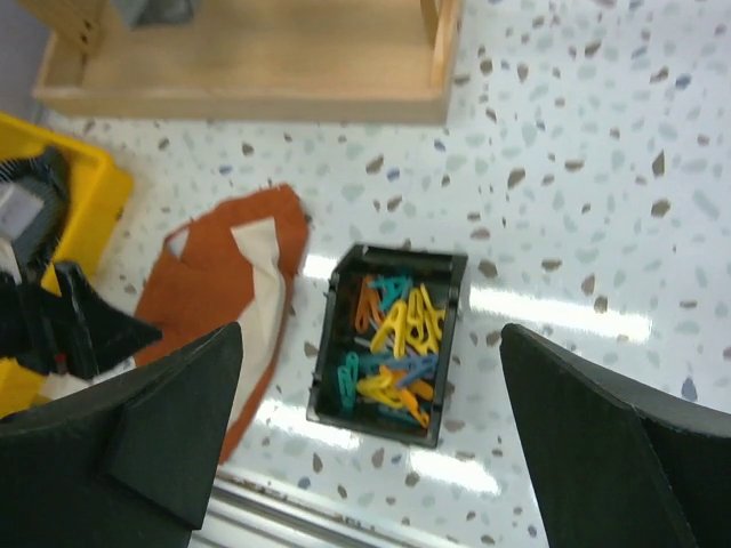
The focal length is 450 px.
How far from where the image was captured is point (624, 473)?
7.6 cm

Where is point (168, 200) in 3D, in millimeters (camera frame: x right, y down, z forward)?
(-270, -106, 586)

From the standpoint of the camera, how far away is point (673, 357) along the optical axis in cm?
41.0

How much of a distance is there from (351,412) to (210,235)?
0.941ft

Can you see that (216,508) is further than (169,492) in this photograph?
Yes

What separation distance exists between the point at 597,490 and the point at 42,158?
0.750 m

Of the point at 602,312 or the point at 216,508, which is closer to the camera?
the point at 602,312

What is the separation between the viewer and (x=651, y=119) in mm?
452

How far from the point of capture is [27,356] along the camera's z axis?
0.361 meters

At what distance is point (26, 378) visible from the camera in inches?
21.89

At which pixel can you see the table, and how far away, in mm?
(371, 434), 390 mm

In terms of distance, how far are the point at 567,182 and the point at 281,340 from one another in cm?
35.2

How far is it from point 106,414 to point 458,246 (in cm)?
42.9

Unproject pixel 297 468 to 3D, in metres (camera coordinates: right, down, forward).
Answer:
(-0.082, 0.201, 0.479)

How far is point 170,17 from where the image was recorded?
43.5 centimetres

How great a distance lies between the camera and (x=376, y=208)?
0.510m

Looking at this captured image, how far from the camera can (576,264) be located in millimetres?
446

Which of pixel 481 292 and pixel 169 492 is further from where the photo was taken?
pixel 481 292
